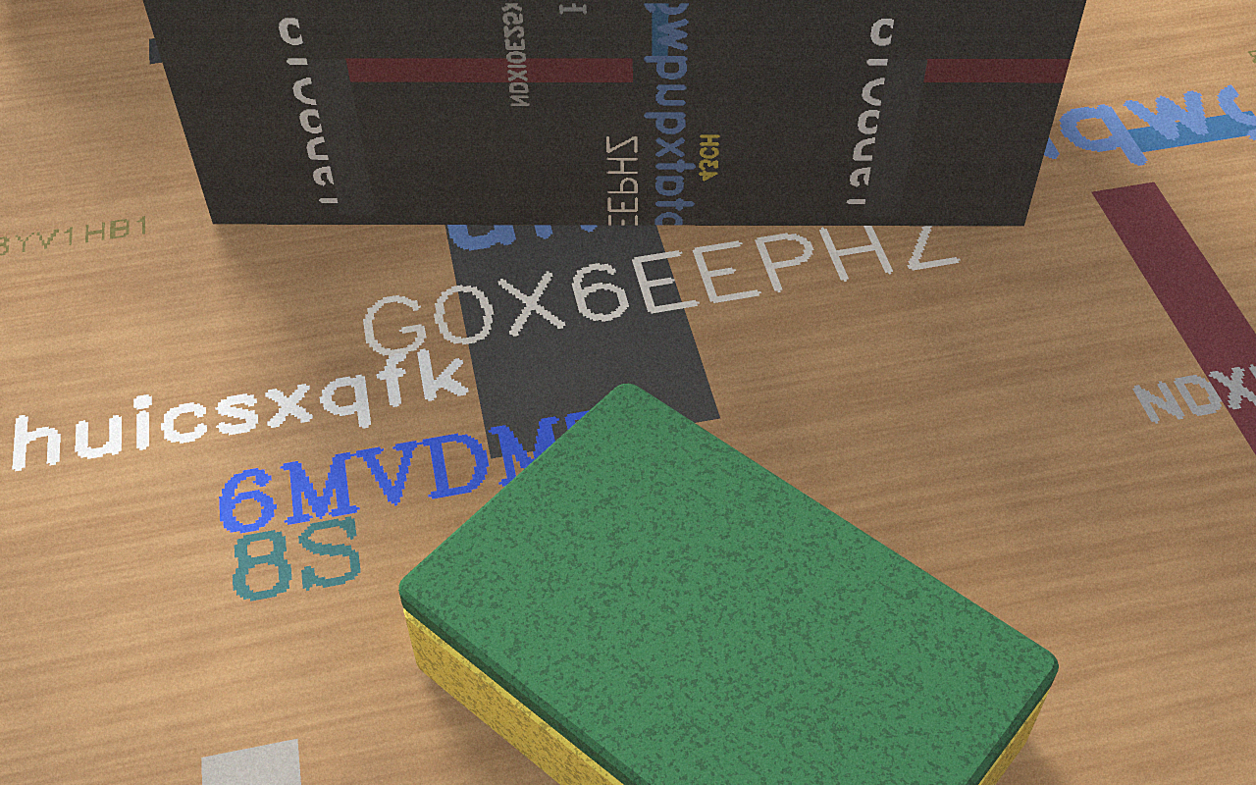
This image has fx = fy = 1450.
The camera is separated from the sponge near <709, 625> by 241mm.
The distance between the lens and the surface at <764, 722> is 229mm.
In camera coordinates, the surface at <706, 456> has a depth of 264mm.
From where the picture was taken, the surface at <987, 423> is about 303mm away.
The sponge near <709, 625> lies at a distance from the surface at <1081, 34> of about 227mm.
